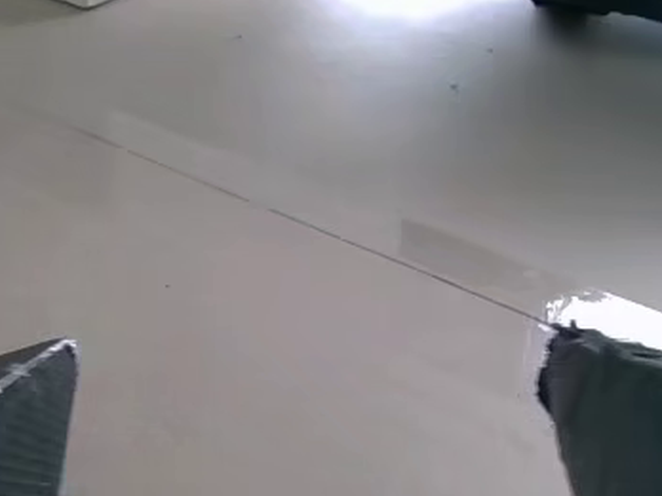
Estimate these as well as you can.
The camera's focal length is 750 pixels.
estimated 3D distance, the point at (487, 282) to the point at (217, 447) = 10 cm
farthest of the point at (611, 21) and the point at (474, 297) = the point at (611, 21)
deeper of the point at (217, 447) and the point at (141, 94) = the point at (141, 94)
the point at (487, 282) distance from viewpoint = 22 cm
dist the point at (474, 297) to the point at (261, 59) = 17 cm
